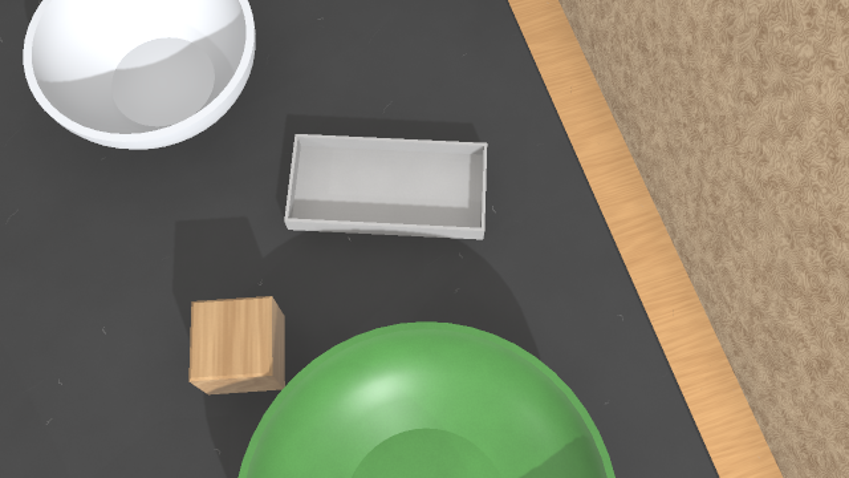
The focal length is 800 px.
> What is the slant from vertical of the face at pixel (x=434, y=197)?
90°
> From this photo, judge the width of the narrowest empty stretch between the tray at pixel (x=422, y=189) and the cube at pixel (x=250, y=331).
43 mm
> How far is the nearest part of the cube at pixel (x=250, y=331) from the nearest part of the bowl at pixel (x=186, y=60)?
77 mm
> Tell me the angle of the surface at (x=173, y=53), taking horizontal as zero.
0°
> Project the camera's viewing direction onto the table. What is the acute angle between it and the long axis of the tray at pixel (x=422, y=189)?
87°
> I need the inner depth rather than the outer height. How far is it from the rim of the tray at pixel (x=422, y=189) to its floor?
9 mm
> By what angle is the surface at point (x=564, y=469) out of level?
42°
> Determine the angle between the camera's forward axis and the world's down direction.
21°
